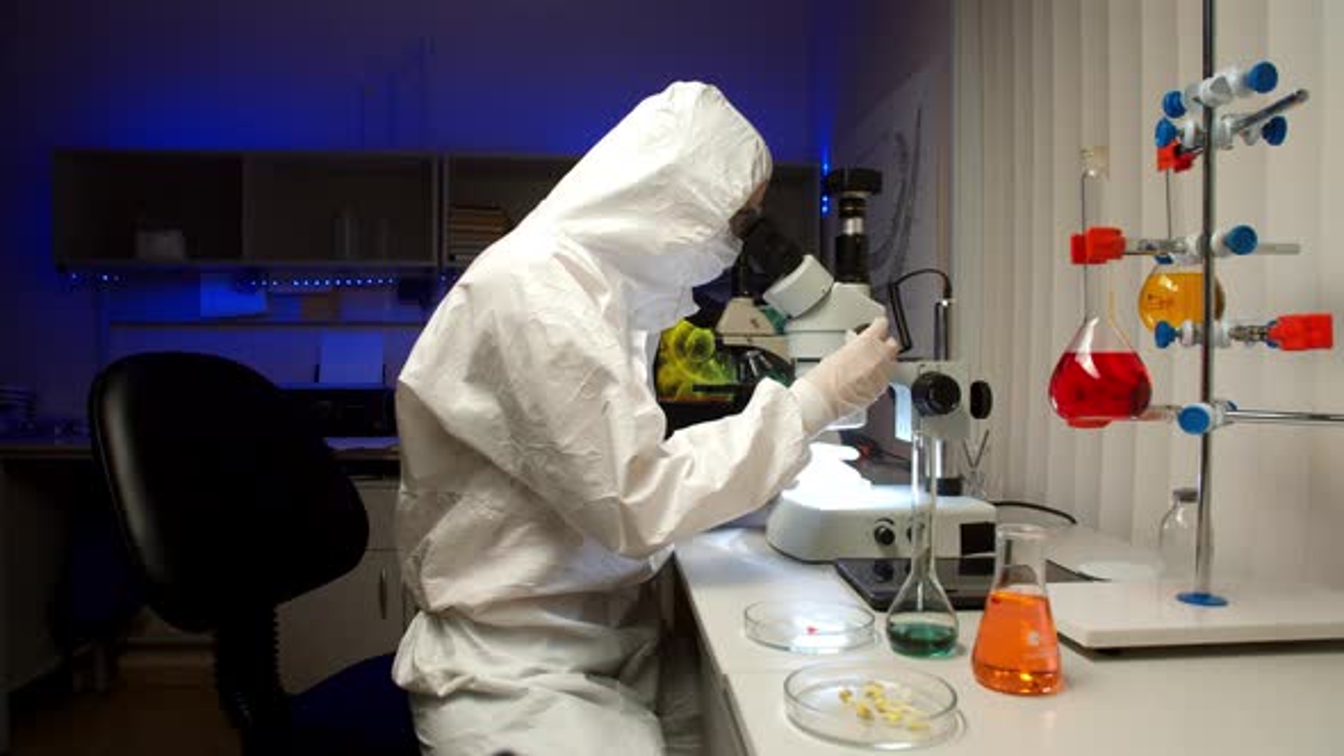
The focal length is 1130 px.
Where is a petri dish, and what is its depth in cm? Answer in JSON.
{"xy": [873, 704], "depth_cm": 71.0}
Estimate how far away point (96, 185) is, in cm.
244.6
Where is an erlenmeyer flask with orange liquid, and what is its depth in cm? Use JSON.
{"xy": [1019, 618], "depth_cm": 73.9}
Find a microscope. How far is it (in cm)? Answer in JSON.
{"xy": [916, 397], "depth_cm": 100.6}
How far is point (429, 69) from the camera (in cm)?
260.7
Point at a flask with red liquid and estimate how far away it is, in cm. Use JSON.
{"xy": [1096, 342], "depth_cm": 88.5}
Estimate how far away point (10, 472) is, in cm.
205.3
